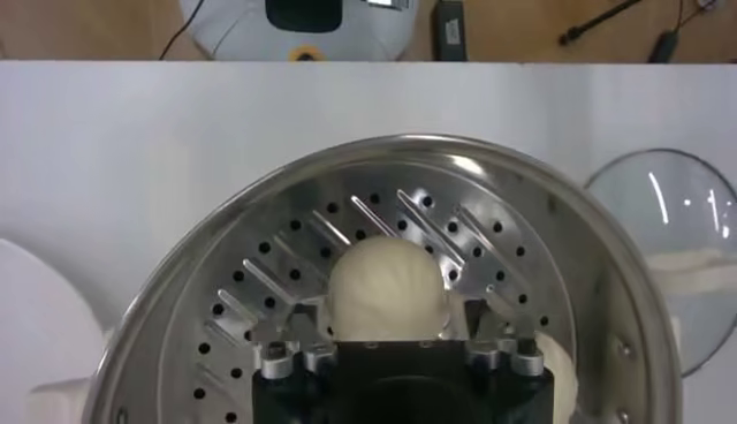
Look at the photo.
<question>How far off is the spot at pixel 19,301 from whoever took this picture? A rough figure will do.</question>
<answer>324 millimeters</answer>
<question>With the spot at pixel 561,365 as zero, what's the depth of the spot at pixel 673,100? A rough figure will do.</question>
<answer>224 millimeters</answer>
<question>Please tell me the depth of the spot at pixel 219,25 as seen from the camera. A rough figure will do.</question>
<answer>841 millimeters</answer>
